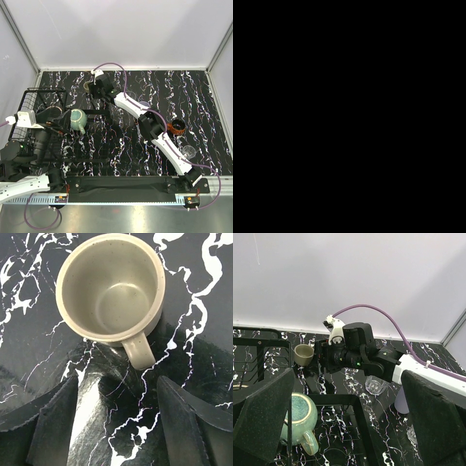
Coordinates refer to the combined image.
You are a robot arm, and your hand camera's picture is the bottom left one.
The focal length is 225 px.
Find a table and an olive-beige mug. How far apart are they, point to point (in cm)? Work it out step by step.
Table: pixel (232, 298), depth ≈ 16.7 cm
Olive-beige mug: pixel (110, 285), depth ≈ 17.4 cm
Offset in the image plane ≈ 9.2 cm
Depth offset = 17.4 − 16.7 = 0.7 cm
Straight-line distance = √(offset in the image plane² + depth offset²) = √(9.2² + 0.7²) = 9.2 cm
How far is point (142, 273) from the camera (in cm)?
15.0
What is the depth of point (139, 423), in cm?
16.9
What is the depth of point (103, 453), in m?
0.171
